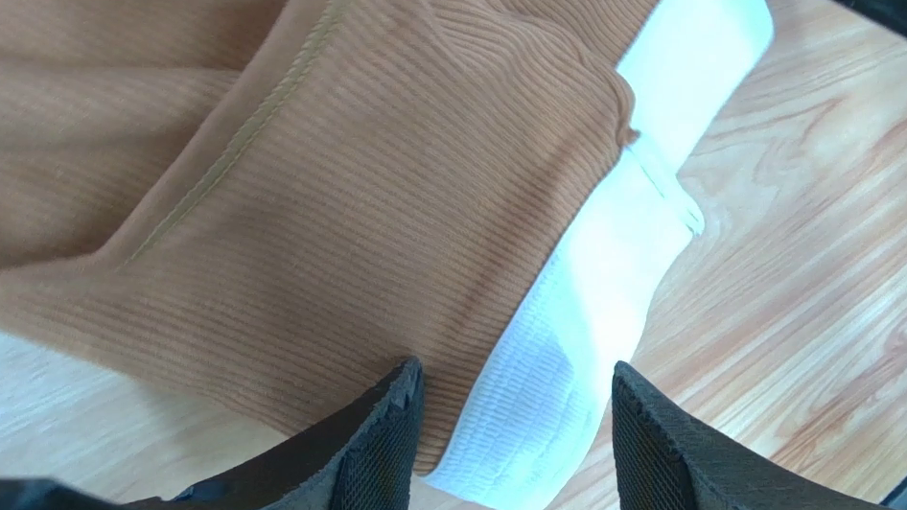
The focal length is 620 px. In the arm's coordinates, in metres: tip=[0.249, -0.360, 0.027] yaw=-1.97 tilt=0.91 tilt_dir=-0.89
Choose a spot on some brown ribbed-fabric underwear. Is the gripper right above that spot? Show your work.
Brown ribbed-fabric underwear: at (260, 150)
Spot straight below the gripper: (496, 370)
Offset right in the image ≈ -0.056 m
Offset up in the image ≈ 0.049 m
Image right, in the arm's axes = (cos(yaw), sin(yaw)) = (cos(-1.97), sin(-1.97)) = (-0.389, -0.921)
Image up, in the arm's axes = (-sin(yaw), cos(yaw)) = (0.921, -0.389)
Move = offset right * image right + offset up * image up = -0.056 * (-0.389, -0.921) + 0.049 * (0.921, -0.389) = (0.067, 0.033) m
Target = tip + move = (0.249, -0.360) + (0.067, 0.033) = (0.316, -0.327) m
Length of the move = sqrt(0.067^2 + 0.033^2) = 0.075 m
Lined up (within 0.02 m)? 0.075 >= 0.02, so no
